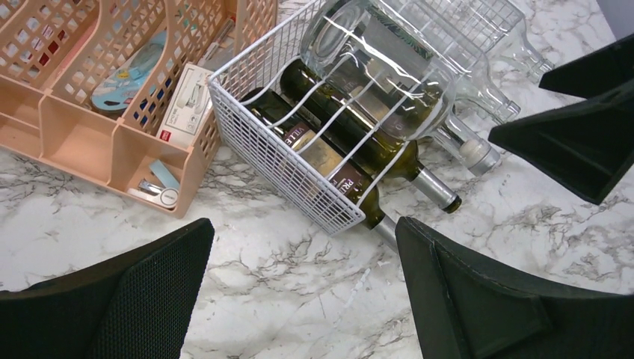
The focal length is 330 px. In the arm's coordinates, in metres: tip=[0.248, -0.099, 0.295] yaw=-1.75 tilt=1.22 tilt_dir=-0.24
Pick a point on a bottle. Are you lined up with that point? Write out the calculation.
Bottle: pixel (346, 131)
Where the gripper would land, going straight down: (273, 271)
Offset right in the image ~ 0.082 m
Offset up in the image ~ 0.169 m
Image right, in the arm's axes = (cos(yaw), sin(yaw)) = (cos(-1.75), sin(-1.75)) = (-0.178, -0.984)
Image up, in the arm's axes = (-sin(yaw), cos(yaw)) = (0.984, -0.178)
Move = offset right * image right + offset up * image up = 0.082 * (-0.178, -0.984) + 0.169 * (0.984, -0.178) = (0.152, -0.111) m
New position = tip + move = (0.248, -0.099) + (0.152, -0.111) = (0.400, -0.210) m
Distance to move = sqrt(0.152**2 + (-0.111)**2) = 0.188 m
Lined up (within 0.02 m)? 0.188 >= 0.02, so no
